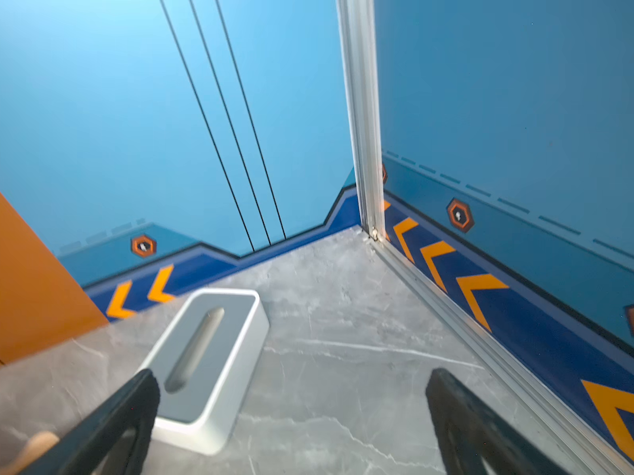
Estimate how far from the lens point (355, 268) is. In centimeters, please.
About 50.0 cm from the camera.
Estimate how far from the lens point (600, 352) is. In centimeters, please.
About 27.4 cm from the camera.
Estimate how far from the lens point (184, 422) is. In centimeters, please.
About 27.3 cm from the camera.
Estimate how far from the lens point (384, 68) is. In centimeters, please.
About 43.6 cm from the camera.
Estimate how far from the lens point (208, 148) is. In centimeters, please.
About 45.4 cm from the camera.
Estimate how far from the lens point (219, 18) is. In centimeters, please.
About 38.0 cm from the camera.
